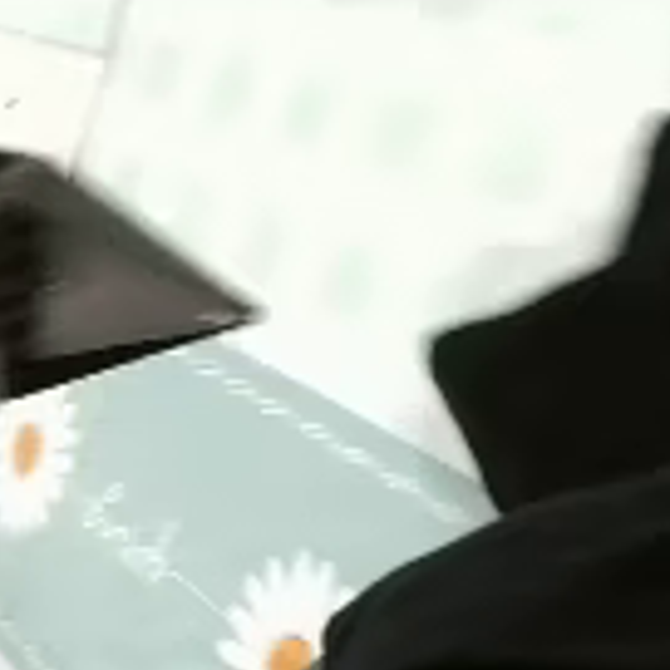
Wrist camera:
range to pixel (652, 322): 45 centimeters
farther from camera (pixel (465, 22) vs pixel (214, 204)): pixel (214, 204)
range to pixel (598, 475): 45 centimeters
camera depth of pixel (219, 421): 65 centimeters
pixel (2, 667) range from camera: 76 centimeters
pixel (633, 273) observed depth: 46 centimeters
pixel (652, 322) to pixel (598, 475) straight line: 6 centimeters
pixel (2, 667) distance from pixel (633, 273): 53 centimeters
